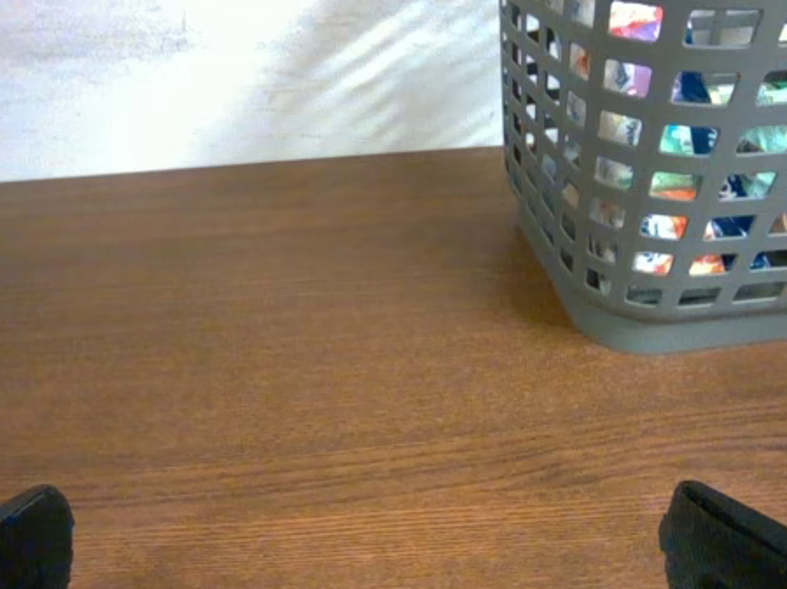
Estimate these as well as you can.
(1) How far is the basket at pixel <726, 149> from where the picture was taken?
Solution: approx. 24.5 centimetres
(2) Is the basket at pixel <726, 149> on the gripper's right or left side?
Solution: right
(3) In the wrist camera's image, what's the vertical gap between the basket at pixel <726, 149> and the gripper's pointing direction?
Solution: 2.9 centimetres up
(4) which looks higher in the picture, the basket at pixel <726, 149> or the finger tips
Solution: the basket at pixel <726, 149>
